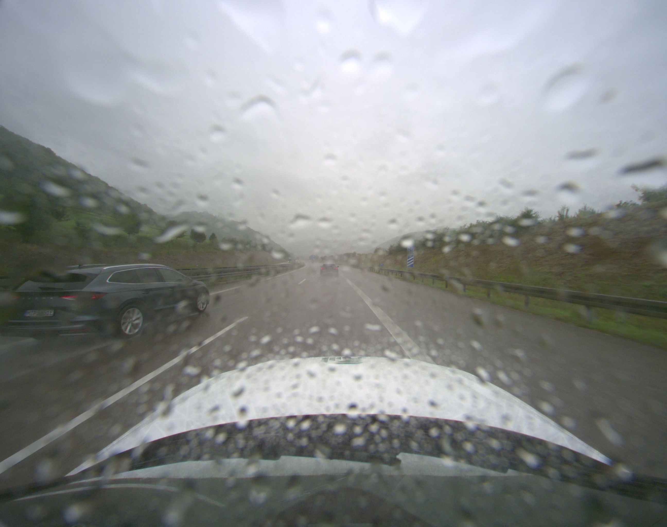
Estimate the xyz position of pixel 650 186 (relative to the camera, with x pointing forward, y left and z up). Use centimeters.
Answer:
(1755, -2198, 522)

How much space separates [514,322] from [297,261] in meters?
73.7

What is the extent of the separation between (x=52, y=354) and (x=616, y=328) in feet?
34.5

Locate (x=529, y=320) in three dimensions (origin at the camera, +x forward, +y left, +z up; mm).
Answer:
(6186, -4740, -1426)

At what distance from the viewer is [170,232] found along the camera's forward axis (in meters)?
63.4

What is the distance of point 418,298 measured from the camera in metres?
24.6

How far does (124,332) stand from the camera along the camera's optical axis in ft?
17.3

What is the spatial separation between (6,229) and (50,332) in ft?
148

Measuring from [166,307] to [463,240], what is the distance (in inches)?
1230

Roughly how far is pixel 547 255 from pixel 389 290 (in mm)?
13347

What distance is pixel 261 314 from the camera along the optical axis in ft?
24.9

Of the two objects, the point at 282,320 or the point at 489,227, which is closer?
the point at 282,320

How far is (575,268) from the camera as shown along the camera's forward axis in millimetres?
11433

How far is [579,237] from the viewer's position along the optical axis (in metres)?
14.4

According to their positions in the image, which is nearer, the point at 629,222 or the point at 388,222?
the point at 629,222

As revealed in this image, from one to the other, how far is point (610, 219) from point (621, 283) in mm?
8221

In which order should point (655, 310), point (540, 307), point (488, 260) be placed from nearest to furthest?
point (655, 310) → point (540, 307) → point (488, 260)

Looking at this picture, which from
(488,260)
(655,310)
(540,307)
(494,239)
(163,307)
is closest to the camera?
(655,310)

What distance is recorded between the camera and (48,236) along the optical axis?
115 feet

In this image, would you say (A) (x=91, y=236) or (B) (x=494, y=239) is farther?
(A) (x=91, y=236)

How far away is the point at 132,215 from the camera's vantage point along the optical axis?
50162 millimetres

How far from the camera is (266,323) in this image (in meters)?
6.25

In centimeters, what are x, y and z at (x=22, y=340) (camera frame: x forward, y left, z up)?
(353, 446, -110)
